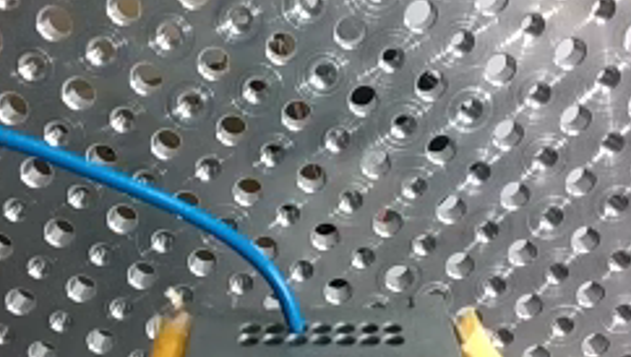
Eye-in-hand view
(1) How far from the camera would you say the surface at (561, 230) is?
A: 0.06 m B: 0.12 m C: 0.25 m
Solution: C
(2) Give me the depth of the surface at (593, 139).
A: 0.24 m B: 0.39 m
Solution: A
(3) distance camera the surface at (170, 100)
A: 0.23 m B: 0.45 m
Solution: A
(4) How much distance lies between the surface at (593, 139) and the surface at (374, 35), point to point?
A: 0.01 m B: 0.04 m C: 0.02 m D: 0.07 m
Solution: D
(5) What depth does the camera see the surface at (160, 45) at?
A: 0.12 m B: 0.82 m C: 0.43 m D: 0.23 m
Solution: D
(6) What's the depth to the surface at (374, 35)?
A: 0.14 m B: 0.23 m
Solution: B
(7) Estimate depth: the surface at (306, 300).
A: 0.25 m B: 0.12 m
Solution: A
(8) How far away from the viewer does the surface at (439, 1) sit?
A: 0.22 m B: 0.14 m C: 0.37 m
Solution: A
